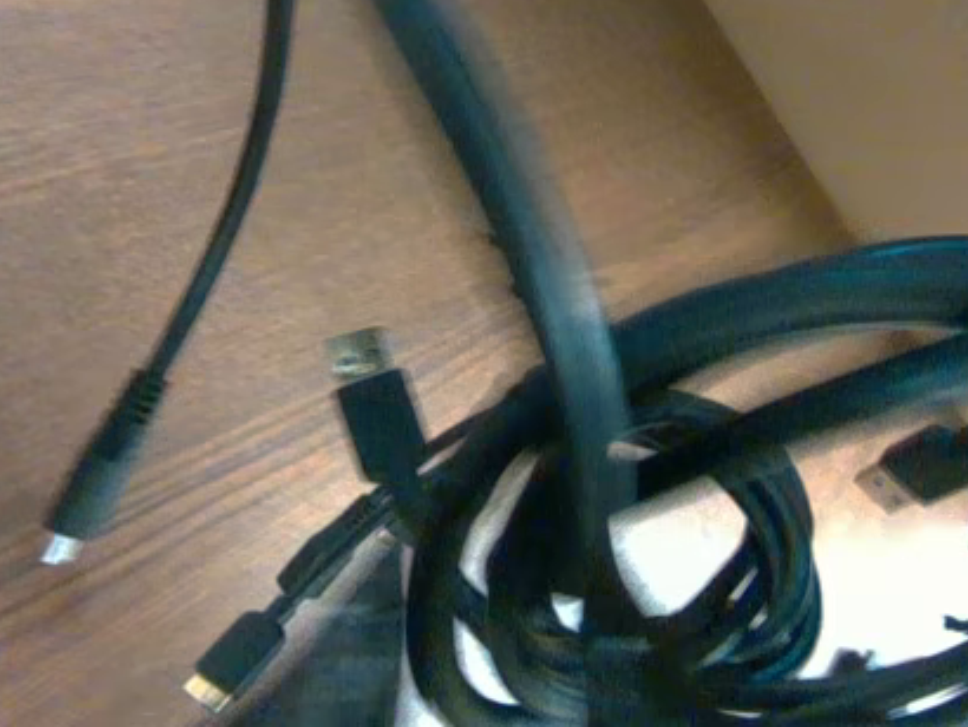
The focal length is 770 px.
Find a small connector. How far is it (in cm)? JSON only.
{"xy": [86, 506], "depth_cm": 31.7}
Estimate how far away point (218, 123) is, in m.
0.42
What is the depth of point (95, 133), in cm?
38.1
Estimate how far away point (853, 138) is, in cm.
77.7
